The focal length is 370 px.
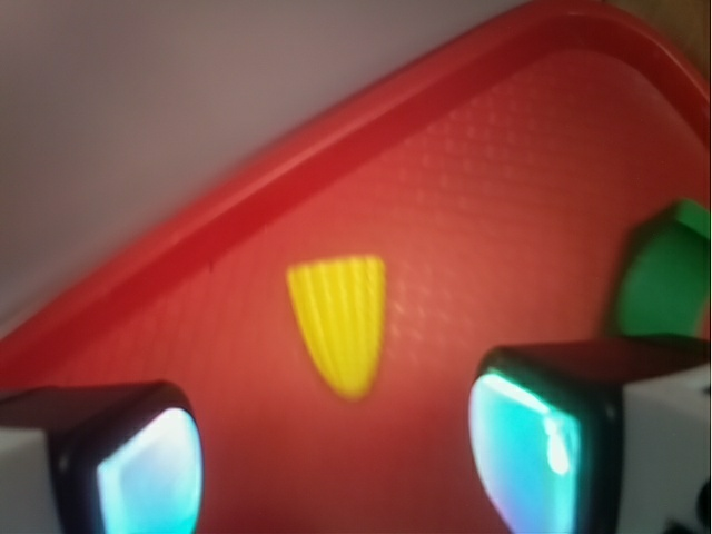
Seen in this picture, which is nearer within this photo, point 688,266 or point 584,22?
point 688,266

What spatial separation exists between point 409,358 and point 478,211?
2.40 inches

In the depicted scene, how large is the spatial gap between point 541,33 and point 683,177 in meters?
0.09

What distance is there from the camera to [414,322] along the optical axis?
5.07 inches

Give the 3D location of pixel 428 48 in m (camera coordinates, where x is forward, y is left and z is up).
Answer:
(0.147, -0.037, 0.092)

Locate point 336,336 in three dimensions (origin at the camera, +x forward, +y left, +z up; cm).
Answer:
(11.5, 0.1, -2.0)

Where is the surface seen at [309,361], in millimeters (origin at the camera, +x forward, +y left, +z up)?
(128, 10, -31)

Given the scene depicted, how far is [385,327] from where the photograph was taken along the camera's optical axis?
129mm

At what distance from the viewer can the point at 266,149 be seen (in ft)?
0.46

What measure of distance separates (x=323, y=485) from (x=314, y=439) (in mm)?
15

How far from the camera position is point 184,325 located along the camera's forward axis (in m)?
0.14

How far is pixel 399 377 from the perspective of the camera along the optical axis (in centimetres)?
12.4

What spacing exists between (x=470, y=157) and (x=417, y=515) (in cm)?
13.0

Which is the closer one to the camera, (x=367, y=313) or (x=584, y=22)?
(x=367, y=313)

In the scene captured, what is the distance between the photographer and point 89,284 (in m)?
0.13

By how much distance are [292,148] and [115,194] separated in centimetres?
6.6

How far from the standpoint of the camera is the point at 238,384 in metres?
0.13

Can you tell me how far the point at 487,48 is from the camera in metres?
0.14

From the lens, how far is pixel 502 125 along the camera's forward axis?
14.7cm

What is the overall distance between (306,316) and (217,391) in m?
0.04

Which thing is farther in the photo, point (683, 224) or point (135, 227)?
point (135, 227)
